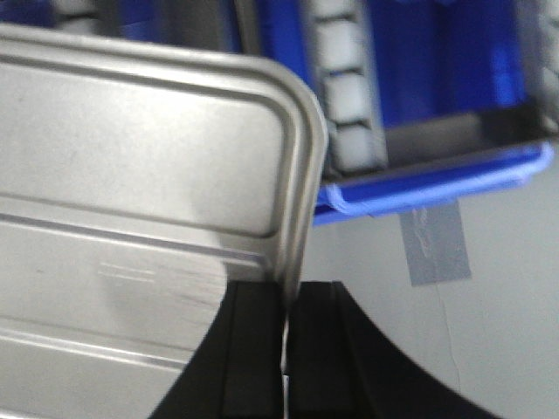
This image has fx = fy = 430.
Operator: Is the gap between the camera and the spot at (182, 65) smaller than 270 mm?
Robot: yes
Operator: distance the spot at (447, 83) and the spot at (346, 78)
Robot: 500 mm
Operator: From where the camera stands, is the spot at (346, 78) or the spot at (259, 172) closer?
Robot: the spot at (259, 172)
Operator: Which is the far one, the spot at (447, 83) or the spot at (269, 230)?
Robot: the spot at (447, 83)
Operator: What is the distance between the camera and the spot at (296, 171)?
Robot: 123 mm
